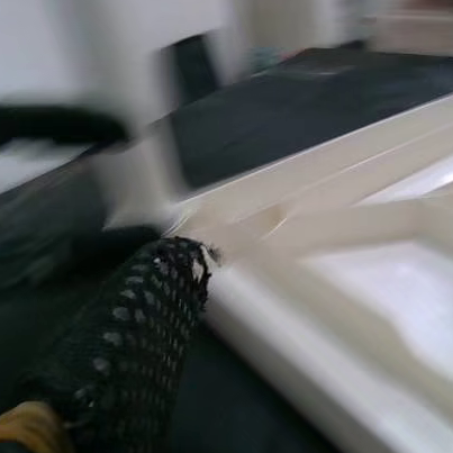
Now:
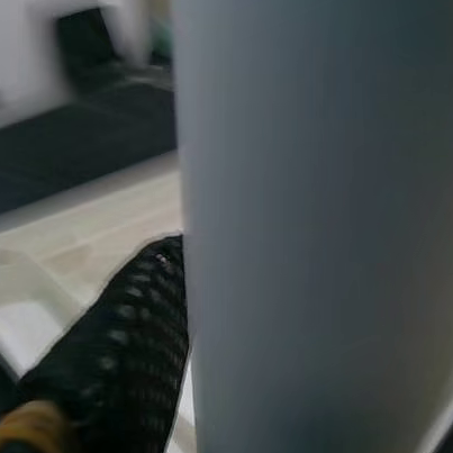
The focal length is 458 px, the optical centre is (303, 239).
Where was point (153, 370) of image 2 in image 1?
on the gripper
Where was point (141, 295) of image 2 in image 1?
on the gripper
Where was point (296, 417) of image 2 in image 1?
out of view
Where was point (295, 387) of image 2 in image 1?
out of view
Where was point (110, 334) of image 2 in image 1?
on the gripper
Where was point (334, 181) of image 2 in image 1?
out of view
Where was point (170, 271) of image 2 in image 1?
on the gripper
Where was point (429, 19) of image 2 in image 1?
out of view
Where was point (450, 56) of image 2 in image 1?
out of view
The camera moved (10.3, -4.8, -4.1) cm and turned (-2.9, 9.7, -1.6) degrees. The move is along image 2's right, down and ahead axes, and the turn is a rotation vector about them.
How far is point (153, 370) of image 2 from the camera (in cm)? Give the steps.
Same point in image 1: it moves with the camera, so can't triangulate
Estimated depth ≈ 6.5 cm
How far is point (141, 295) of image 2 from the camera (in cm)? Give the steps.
Same point in image 1: it moves with the camera, so can't triangulate
Estimated depth ≈ 6.8 cm
